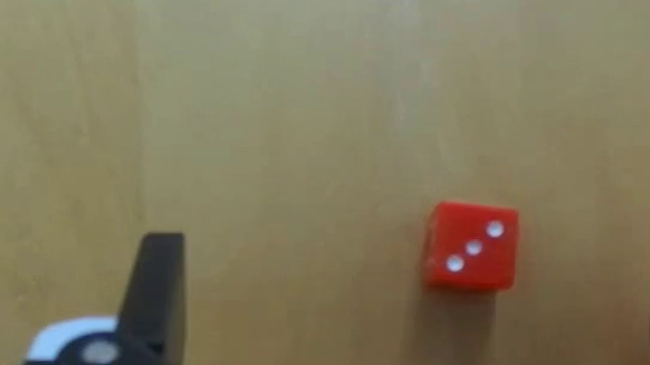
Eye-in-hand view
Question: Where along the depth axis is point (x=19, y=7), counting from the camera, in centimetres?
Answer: 19.2 centimetres

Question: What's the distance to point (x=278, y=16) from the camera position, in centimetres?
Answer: 19.3 centimetres

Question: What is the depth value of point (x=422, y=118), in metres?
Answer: 0.190 metres

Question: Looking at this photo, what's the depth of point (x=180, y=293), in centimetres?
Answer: 14.5 centimetres

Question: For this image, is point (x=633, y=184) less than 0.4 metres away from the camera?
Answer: yes

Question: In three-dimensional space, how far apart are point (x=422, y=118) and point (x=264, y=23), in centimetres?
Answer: 4.0 centimetres

